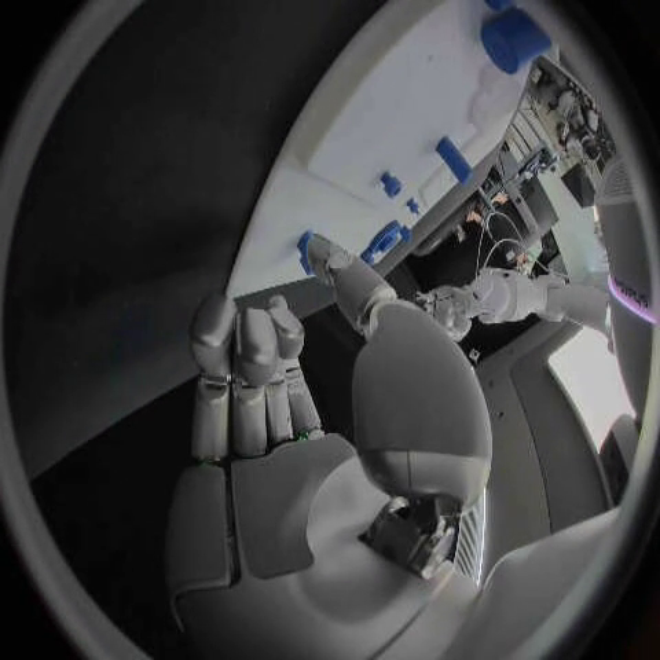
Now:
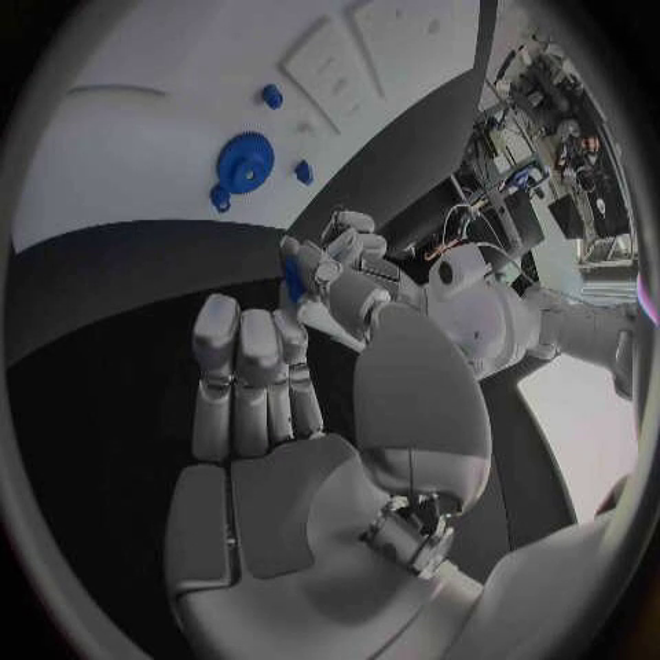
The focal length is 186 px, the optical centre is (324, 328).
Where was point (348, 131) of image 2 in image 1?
[430, 203]
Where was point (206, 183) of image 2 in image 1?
[362, 248]
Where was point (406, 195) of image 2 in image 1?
[444, 215]
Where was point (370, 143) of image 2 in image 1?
[436, 202]
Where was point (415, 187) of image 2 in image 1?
[452, 208]
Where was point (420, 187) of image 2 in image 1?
[454, 207]
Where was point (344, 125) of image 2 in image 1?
[430, 203]
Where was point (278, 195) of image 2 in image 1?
hidden
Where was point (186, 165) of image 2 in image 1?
[361, 241]
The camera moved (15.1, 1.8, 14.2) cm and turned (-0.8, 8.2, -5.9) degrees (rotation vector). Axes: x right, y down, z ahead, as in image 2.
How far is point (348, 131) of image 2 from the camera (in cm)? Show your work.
Same point in image 1: (430, 203)
Lens distortion: too large to triangulate
Depth by eye ≈ 18.2 cm
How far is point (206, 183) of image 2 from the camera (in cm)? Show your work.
Same point in image 1: (362, 248)
Lens distortion: too large to triangulate
Depth by eye ≈ 14.5 cm
